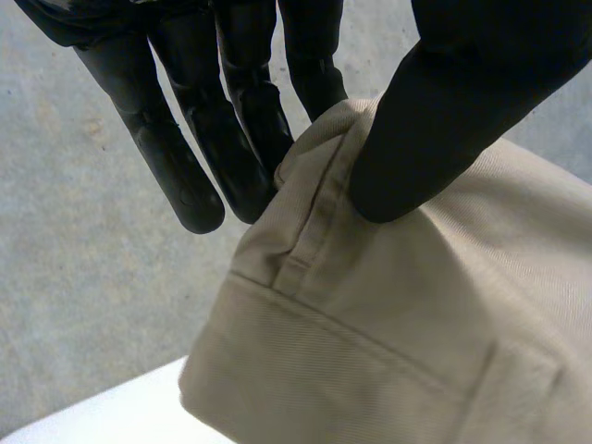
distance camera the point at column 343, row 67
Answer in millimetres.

677

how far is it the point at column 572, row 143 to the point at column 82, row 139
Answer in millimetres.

1065

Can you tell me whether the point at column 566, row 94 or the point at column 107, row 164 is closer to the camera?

point at column 107, row 164

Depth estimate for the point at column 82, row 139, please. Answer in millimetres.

556

